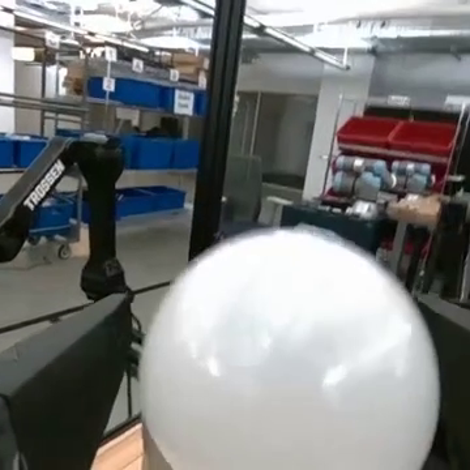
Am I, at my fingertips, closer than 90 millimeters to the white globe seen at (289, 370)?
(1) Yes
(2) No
1
